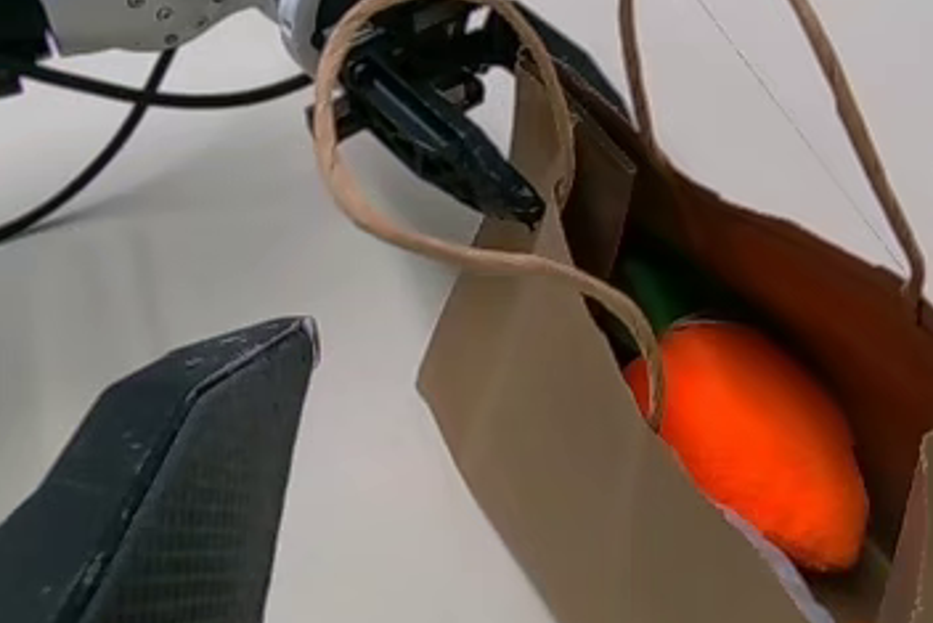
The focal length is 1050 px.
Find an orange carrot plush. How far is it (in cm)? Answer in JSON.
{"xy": [756, 430], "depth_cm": 30.7}
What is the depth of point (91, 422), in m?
0.074
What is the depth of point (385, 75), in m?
0.327
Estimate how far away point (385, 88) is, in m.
0.327
